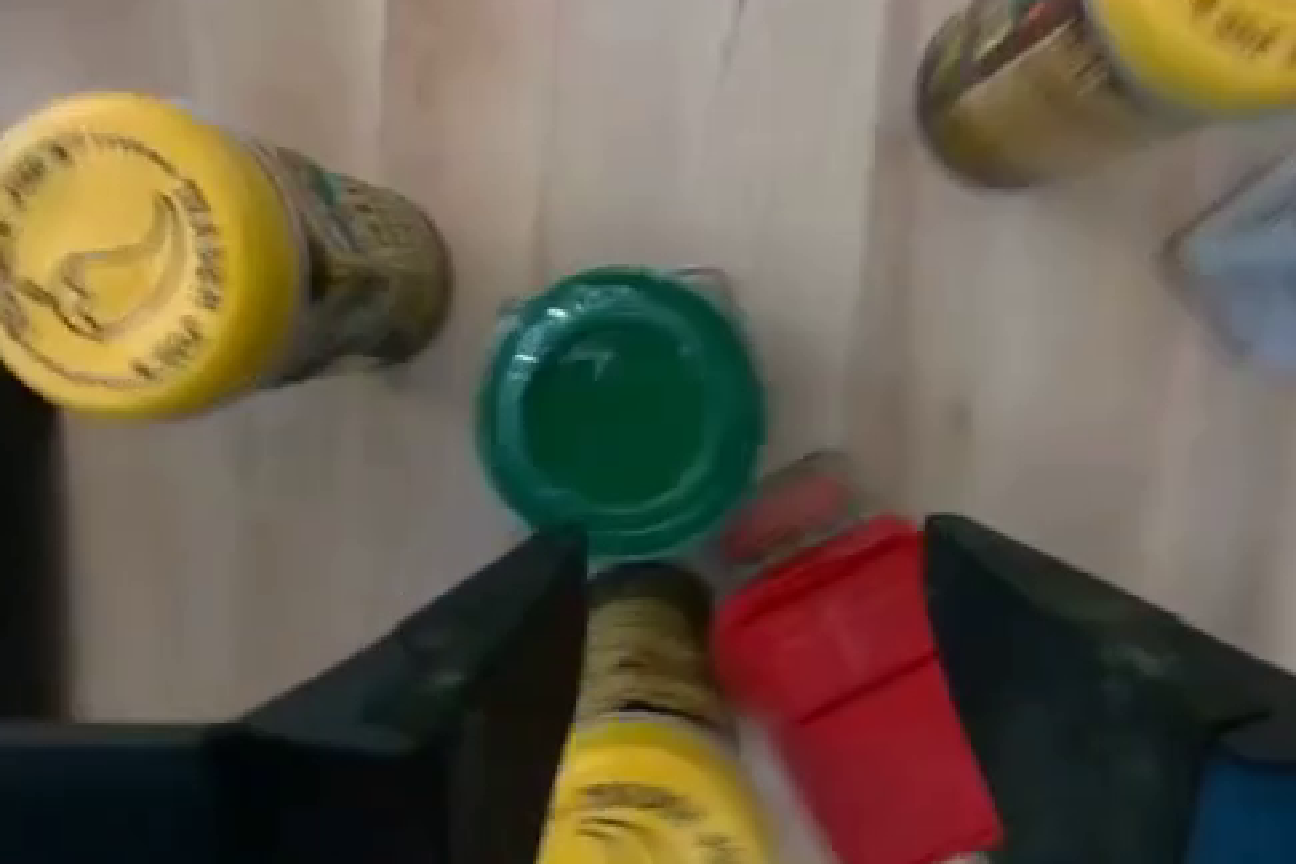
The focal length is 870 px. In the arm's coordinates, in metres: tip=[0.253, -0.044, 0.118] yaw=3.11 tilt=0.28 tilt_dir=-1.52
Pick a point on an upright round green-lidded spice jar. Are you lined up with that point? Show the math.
Upright round green-lidded spice jar: pixel (617, 412)
Going straight down, the gripper lands at: (736, 504)
Error right in the picture ≈ -0.019 m
Error up in the picture ≈ 0.014 m
Picture right, in the arm's axes = (cos(yaw), sin(yaw)) = (cos(3.11), sin(3.11)) = (-1.000, 0.032)
Picture up, in the arm's axes = (-sin(yaw), cos(yaw)) = (-0.032, -1.000)
Move = error right · picture right + error up · picture up = -0.019 · (-1.000, 0.032) + 0.014 · (-0.032, -1.000) = (0.019, -0.015) m
Goal = tip + move = (0.253, -0.044) + (0.019, -0.015) = (0.272, -0.059) m
Length of the move = √(0.019² + (-0.015)²) = 0.024 m
Lined up (within 0.02 m)? 0.024 ≥ 0.02, so no
